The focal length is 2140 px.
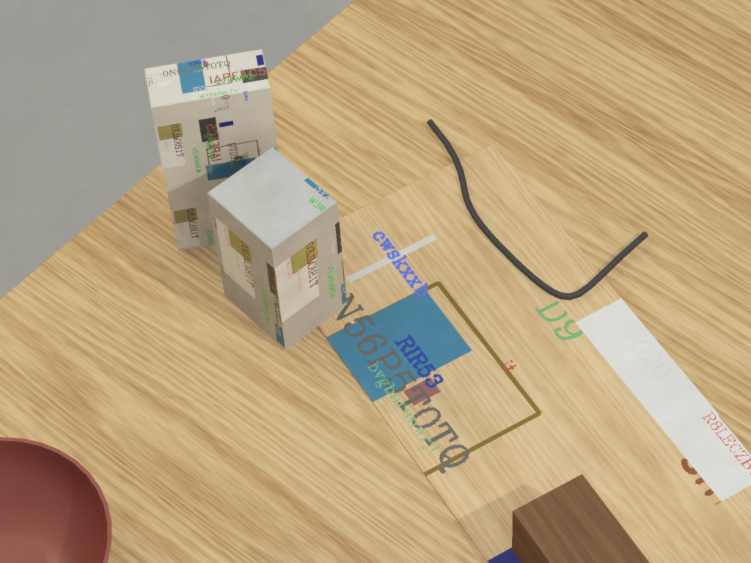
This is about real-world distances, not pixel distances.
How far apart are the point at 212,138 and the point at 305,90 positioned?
21.2 centimetres

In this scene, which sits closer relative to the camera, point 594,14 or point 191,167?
point 191,167

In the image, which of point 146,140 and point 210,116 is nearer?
point 210,116

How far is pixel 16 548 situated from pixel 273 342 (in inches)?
9.92

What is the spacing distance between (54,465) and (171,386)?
123 millimetres

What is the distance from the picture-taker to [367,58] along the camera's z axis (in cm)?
180.9

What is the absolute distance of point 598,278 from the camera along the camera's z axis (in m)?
1.651

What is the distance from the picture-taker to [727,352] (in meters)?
1.613

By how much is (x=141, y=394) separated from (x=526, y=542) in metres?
0.327

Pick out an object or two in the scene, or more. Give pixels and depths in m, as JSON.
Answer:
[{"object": "box", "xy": [208, 131], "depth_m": 1.589}]

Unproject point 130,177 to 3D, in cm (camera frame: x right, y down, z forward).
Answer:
(-34.0, -14.4, 296.9)

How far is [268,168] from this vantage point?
157.2cm

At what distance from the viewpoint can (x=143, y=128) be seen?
302.2 centimetres

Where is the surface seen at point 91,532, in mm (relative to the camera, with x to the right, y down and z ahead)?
(-201, 178, 1518)

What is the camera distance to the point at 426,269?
1.670 meters

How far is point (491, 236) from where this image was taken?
1680 millimetres

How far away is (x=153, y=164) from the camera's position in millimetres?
2981

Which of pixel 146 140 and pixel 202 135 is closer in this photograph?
pixel 202 135
